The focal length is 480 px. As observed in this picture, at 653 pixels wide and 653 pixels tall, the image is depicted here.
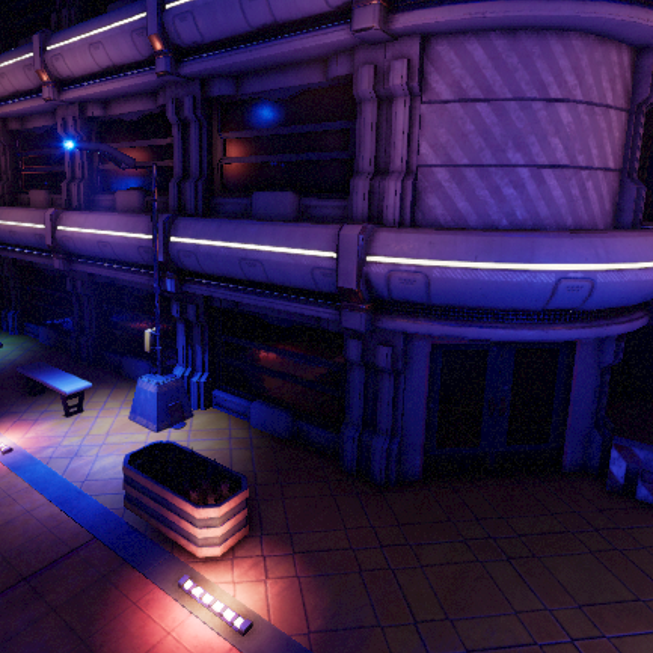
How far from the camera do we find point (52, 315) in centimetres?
1628

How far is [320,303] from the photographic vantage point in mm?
8786

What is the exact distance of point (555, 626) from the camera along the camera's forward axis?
661 cm

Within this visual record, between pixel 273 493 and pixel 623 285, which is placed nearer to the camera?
pixel 623 285

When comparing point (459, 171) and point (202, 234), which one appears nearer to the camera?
point (459, 171)

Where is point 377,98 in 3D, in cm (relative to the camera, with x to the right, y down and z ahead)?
(84, -387, 789)

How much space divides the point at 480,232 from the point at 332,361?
4064mm

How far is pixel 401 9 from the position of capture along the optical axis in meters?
6.88

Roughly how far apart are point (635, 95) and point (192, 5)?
811 centimetres

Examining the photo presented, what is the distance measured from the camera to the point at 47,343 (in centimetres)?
1600

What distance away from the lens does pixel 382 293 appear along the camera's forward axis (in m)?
7.82

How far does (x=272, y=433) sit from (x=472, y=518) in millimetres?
4343

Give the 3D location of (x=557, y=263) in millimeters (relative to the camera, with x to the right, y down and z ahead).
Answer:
(3275, -957, 7184)

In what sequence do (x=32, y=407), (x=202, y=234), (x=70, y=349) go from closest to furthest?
(x=202, y=234) → (x=32, y=407) → (x=70, y=349)

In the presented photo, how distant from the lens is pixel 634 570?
7648mm

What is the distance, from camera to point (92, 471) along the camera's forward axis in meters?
9.09

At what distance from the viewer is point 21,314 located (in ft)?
55.7

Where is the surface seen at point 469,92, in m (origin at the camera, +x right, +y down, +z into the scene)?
(2.22, -3.69, 7.44)

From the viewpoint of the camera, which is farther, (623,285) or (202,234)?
(202,234)

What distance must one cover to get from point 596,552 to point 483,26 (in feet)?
26.3

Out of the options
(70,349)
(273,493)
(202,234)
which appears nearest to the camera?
(273,493)

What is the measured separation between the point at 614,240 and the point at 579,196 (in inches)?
41.6

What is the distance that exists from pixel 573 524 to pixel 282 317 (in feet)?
20.4
